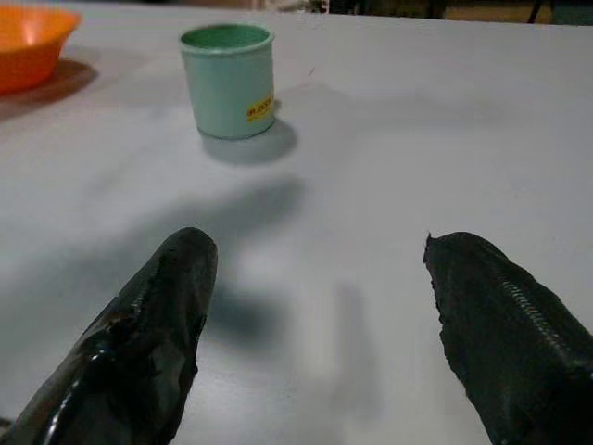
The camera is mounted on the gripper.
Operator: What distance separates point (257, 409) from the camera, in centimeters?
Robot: 16.7 centimeters.
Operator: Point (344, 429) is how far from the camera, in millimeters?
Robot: 160 millimeters.
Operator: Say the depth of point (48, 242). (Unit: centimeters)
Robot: 24.5 centimeters.
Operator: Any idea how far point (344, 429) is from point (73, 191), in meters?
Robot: 0.249 meters.
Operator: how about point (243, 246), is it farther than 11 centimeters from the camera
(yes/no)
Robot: Yes.
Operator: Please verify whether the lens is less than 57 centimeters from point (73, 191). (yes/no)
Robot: Yes.
